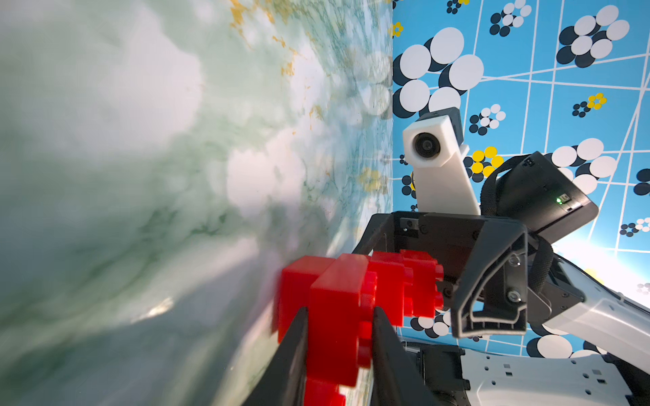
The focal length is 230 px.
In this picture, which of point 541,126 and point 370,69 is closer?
point 370,69

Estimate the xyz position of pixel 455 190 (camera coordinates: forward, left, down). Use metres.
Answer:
(0.184, -0.097, 0.000)

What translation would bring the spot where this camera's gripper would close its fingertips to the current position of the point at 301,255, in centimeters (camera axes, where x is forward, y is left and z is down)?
(3.9, 2.0, -1.4)

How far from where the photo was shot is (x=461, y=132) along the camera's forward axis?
0.180 m

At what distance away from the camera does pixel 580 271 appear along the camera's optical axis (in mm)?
264

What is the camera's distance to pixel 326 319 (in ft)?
0.285

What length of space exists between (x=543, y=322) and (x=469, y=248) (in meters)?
0.143

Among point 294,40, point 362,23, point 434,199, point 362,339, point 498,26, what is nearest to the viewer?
point 362,339

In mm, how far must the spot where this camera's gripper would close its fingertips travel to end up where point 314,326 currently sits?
11

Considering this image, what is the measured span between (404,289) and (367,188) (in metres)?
0.200

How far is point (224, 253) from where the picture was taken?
7.9cm

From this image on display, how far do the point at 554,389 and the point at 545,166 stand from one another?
1.091 feet

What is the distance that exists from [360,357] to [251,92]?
10.5cm

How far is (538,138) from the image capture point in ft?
1.825

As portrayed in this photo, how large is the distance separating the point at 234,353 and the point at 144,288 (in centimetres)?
4.6

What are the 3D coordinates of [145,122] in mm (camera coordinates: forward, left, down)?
(55, 46, -16)

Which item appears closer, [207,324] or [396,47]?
[207,324]

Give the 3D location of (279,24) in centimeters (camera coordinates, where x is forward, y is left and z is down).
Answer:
(10.7, 2.7, -7.3)

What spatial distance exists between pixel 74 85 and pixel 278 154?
70 mm

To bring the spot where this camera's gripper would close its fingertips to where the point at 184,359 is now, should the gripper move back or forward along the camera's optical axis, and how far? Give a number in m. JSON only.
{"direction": "back", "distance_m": 0.029}

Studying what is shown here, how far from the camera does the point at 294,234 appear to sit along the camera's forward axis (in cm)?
12.5

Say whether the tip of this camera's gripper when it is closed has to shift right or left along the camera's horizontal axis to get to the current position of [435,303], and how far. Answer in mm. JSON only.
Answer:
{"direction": "right", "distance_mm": 58}

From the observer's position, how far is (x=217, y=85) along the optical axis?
75mm

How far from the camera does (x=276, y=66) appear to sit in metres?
0.105

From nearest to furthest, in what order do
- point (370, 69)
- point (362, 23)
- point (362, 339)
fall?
point (362, 339)
point (362, 23)
point (370, 69)

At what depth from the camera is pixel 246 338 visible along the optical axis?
91 mm

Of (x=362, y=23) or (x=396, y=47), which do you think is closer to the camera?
(x=362, y=23)
